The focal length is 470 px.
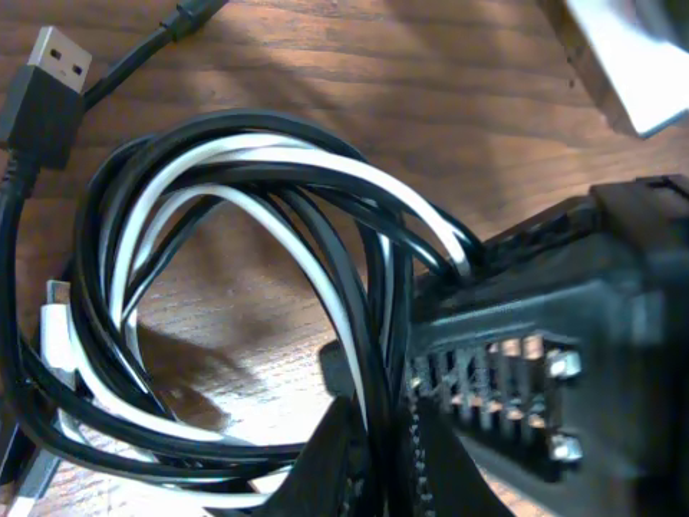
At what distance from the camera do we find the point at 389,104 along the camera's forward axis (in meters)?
0.182

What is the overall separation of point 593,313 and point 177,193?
9.4 centimetres

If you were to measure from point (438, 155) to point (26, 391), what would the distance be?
0.157 meters

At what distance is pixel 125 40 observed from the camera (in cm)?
14.6

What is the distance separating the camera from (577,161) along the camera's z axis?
0.226 metres

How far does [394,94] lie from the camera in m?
0.183

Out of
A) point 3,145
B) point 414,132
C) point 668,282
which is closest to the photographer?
point 668,282

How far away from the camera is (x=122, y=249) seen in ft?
0.391

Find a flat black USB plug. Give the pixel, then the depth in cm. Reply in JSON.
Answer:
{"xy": [46, 88], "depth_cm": 12.8}

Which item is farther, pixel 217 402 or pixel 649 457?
pixel 217 402

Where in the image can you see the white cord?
(300, 253)

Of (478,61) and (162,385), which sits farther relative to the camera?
(478,61)

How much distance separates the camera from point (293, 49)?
0.166 metres

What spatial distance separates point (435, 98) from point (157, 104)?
106 millimetres

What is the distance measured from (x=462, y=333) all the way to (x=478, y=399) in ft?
0.074

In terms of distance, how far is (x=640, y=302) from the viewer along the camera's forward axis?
2.96 inches

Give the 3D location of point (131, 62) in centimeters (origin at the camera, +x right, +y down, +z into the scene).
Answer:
(-6.4, -5.9, 14.6)

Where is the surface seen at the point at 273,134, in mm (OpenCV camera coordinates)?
(-16, -28, 109)

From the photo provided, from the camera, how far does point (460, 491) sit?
59 millimetres
